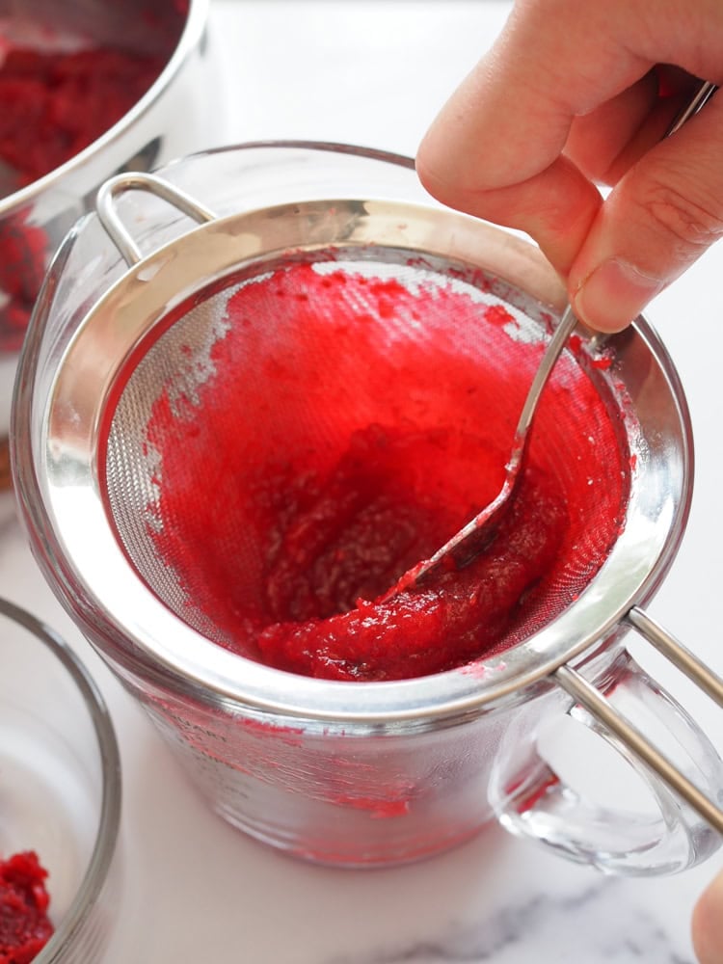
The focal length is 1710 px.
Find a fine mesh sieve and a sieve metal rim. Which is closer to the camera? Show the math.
Fine mesh sieve: pixel (312, 422), depth: about 38.5 cm
Sieve metal rim: pixel (206, 656), depth: about 30.3 cm
Compare the depths: 30.3 < 38.5
Closer: sieve metal rim
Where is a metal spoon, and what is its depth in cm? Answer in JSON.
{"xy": [520, 443], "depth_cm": 34.8}
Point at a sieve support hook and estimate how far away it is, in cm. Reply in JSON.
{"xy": [150, 188], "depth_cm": 35.5}
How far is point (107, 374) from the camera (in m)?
0.34
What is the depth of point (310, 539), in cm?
37.8
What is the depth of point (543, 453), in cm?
36.0
